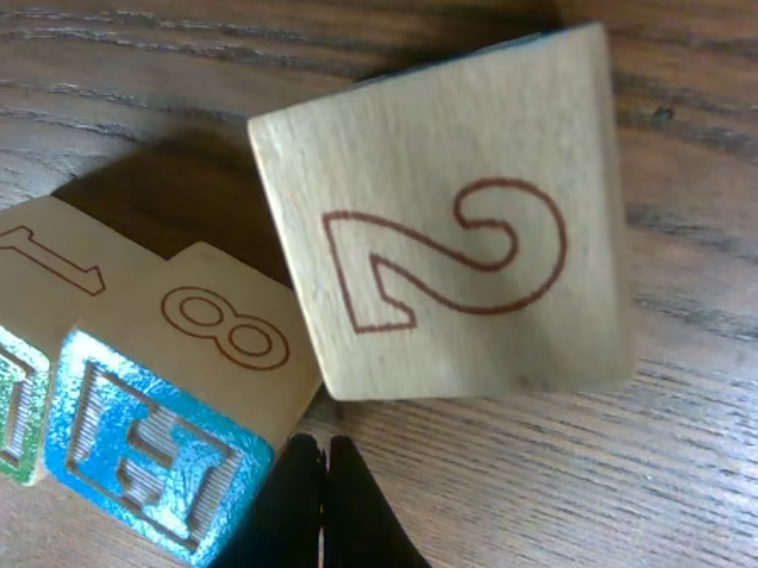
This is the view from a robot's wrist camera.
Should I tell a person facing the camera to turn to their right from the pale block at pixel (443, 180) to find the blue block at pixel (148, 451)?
yes
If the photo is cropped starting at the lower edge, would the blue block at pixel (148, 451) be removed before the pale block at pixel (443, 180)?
yes
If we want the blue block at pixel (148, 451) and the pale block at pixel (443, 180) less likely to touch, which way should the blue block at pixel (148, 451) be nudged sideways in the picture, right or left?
left
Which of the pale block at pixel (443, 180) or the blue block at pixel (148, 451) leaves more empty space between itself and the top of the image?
the blue block
